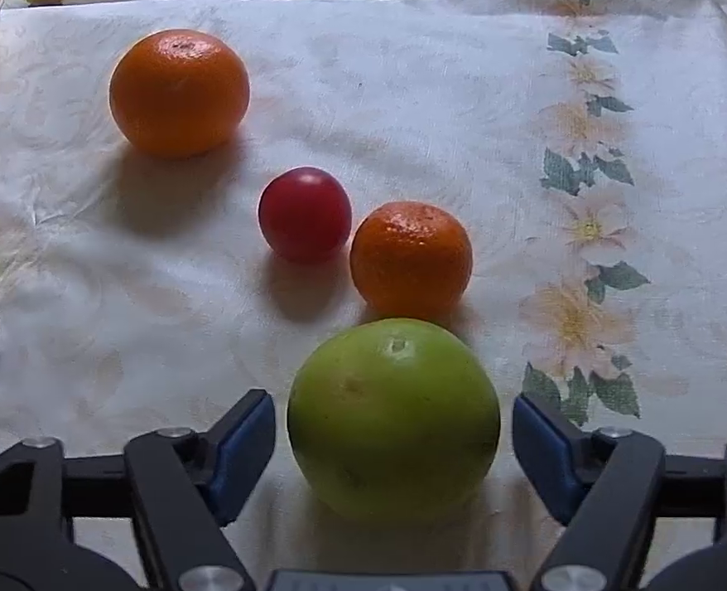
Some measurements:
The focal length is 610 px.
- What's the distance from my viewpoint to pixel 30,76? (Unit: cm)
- Around 29.1 centimeters.
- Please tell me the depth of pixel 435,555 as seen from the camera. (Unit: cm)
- Around 14.9 centimeters.
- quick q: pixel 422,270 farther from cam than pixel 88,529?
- Yes.
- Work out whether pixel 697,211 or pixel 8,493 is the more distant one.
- Pixel 697,211.
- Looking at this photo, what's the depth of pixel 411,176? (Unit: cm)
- Around 22.7 centimeters.
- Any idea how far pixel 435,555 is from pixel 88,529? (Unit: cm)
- Around 9.1 centimeters.
